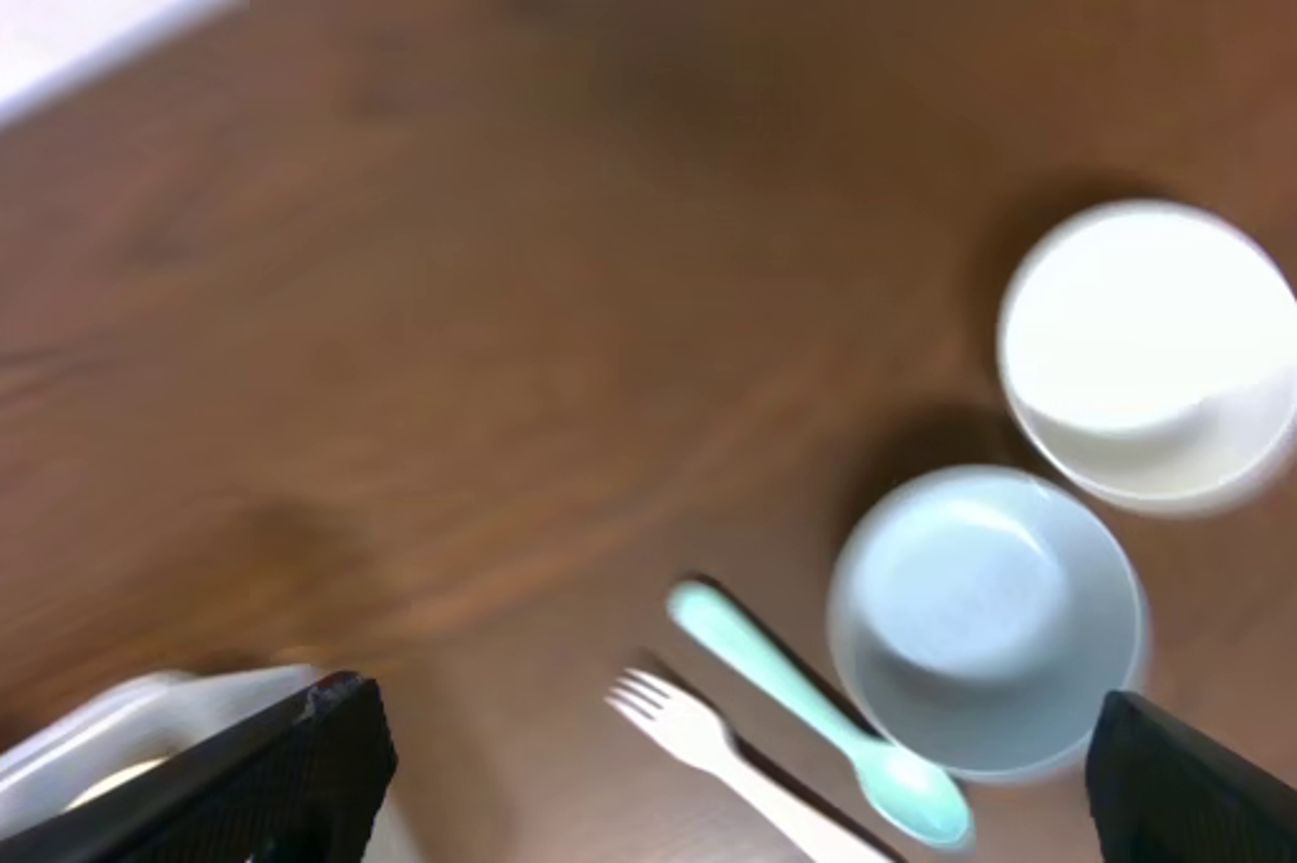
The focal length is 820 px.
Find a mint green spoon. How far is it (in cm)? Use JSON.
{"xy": [917, 796], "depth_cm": 35.3}
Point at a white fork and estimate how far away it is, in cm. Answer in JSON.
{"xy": [680, 722], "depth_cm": 36.8}
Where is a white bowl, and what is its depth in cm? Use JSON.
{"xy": [1156, 357], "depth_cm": 36.8}
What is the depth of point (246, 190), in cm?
40.7
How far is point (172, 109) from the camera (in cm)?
41.3
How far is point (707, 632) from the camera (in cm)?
36.8
